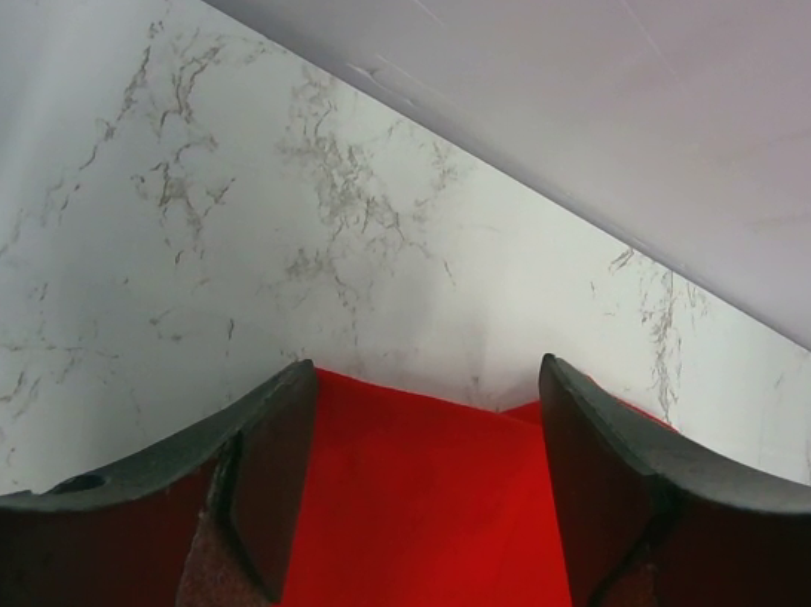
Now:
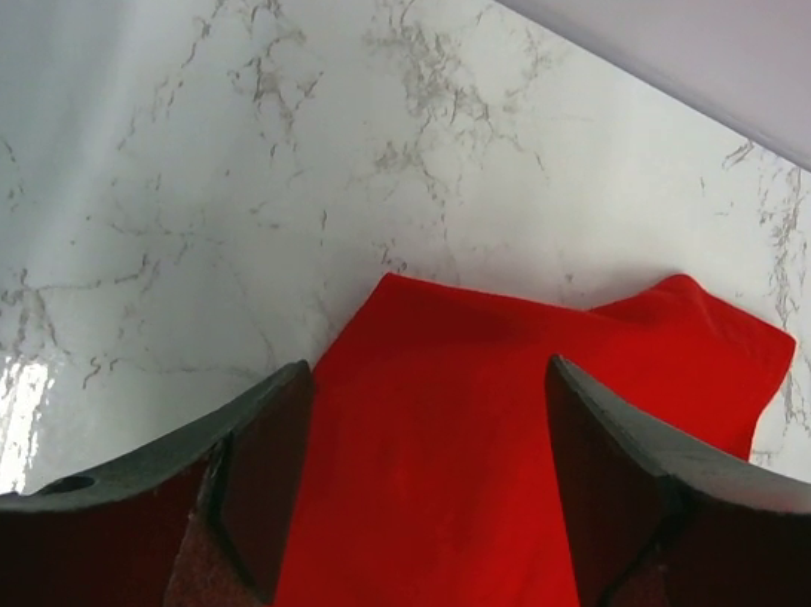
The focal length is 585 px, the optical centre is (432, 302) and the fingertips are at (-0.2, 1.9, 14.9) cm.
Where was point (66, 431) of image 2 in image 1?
out of view
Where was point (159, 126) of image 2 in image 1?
[49, 232]
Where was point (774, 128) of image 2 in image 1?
[650, 236]
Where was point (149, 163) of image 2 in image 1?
[34, 272]
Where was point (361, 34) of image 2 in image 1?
[275, 143]
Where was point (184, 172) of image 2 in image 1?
[76, 281]
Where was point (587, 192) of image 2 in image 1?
[491, 296]
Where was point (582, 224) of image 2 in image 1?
[488, 328]
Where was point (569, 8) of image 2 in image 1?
[474, 127]
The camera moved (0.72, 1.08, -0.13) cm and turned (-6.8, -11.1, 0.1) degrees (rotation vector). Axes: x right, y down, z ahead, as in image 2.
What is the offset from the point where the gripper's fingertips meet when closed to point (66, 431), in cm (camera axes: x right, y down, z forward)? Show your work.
In image 1: out of view, so can't triangulate
Depth by eye ≈ 13.2 cm
Right of the camera ≈ -8.4 cm
Down from the camera ≈ 3.0 cm
Offset = (right, down, depth) - fingertips = (-8.4, 3.0, 13.2) - (-0.2, 1.9, 14.9) = (-8.2, 1.1, -1.7) cm
If I closed now, would that point be between the fingertips? no
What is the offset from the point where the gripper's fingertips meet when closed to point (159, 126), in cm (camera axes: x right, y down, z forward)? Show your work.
In image 1: (49, 232)
Lens distortion: small
Corrected for the turn = (49, 232) rotated by (6.8, 11.1, -0.1) degrees = (188, 171)
Shift in y = 171 - 126 = 45 px
Pixels from centre = 171 - 302 = -131 px
Depth = (focal length * move down - pixels from centre * move ahead) / shift = (585 * 1.08 - (-131) * (-0.13)) / 45 = (631.8 - 17.03) / 45 = 614.77 / 45 = 13.7 cm
Right of the camera = (x - centre x) * depth / focal length = (159 - 432) * 13.7 / 585 = -6.4 cm
Down from the camera = (y - centre y) * depth / focal length = (126 - 302) * 13.7 / 585 = -4.1 cm
Offset = (right, down, depth) - fingertips = (-6.4, -4.1, 13.7) - (-0.2, 1.9, 14.9) = (-6.2, -6.0, -1.2) cm
If I closed now, would that point be between the fingertips? no
